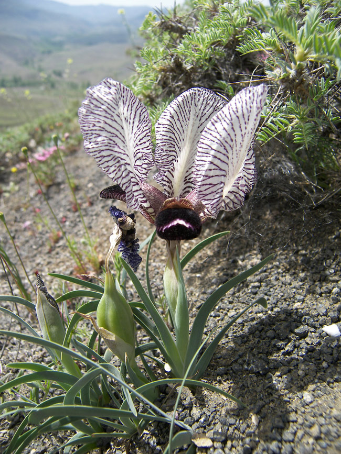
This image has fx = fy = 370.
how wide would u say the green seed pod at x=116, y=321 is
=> 0.017 m
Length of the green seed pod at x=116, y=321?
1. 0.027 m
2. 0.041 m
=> 2. 0.041 m
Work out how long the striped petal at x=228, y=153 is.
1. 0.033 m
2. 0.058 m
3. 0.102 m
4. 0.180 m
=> 2. 0.058 m
